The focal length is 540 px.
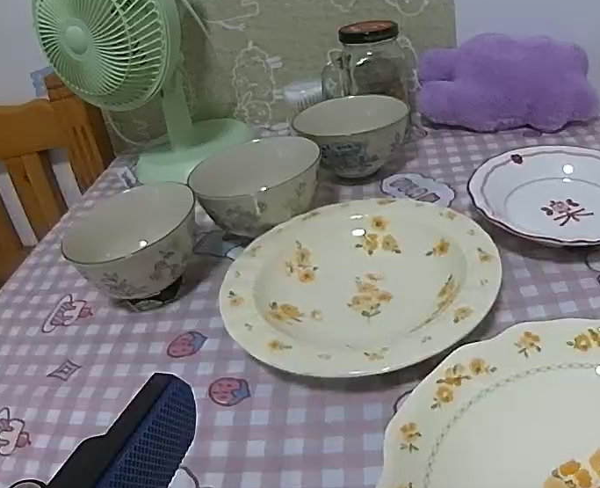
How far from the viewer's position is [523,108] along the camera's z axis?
59.7 centimetres

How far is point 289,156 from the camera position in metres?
0.529

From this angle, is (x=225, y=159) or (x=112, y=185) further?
(x=112, y=185)

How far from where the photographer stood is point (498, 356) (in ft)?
0.986

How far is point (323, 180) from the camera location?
59.9cm

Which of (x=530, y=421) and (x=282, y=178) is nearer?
(x=530, y=421)

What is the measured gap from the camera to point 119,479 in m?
0.084

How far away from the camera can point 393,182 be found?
22.37 inches

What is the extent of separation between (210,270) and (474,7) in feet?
1.569

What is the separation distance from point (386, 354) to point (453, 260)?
0.114m

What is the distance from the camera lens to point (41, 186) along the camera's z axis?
903mm

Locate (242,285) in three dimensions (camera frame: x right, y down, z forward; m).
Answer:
(-0.043, 0.031, 0.407)

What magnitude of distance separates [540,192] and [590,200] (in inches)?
1.99

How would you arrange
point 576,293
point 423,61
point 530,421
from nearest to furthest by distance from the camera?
point 530,421 < point 576,293 < point 423,61

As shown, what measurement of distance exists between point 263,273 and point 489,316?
0.572 feet

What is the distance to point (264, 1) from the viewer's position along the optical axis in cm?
69.2

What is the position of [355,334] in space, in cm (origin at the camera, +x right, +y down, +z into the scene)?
(3.8, 6.3, 37.6)

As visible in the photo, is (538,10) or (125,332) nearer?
(125,332)

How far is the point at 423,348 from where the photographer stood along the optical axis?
0.314 metres

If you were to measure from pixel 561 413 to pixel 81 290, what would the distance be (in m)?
0.435

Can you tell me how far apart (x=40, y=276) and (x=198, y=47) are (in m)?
0.396

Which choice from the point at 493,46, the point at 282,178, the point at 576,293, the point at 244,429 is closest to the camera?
the point at 244,429

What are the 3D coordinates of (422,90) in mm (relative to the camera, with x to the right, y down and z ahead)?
(150, -195, 652)
